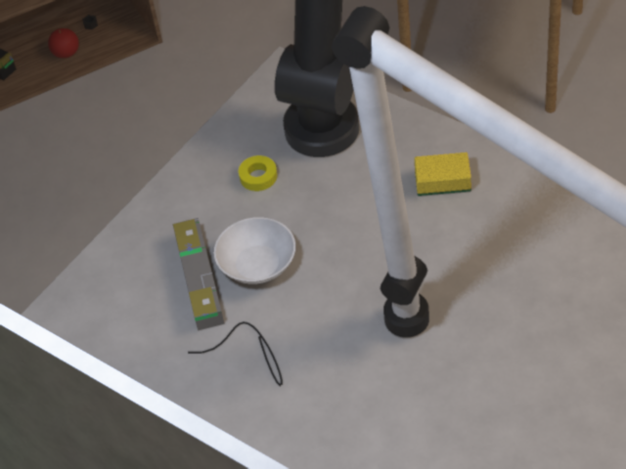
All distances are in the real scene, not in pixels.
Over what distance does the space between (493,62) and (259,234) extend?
5.576 feet

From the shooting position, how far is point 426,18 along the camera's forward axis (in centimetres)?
398.6

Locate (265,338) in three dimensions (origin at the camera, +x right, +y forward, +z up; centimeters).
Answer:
(-7.3, 220.6, -16.0)

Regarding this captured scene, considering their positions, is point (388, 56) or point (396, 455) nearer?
point (388, 56)

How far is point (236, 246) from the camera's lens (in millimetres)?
2312

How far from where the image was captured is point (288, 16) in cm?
404.4

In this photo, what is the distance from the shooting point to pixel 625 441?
6.675ft

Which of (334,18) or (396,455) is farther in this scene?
(334,18)

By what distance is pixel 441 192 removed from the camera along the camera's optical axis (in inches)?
92.63

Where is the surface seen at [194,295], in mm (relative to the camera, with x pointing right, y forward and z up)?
(-184, 2226, -95)

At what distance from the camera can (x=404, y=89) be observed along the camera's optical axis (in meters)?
3.808

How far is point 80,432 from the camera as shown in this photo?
1.627m

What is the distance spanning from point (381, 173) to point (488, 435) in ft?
1.395

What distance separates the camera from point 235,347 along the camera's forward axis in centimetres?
220.0

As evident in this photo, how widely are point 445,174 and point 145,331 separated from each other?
1.790ft

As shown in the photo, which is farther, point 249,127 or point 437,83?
point 249,127

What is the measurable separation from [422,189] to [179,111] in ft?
5.287
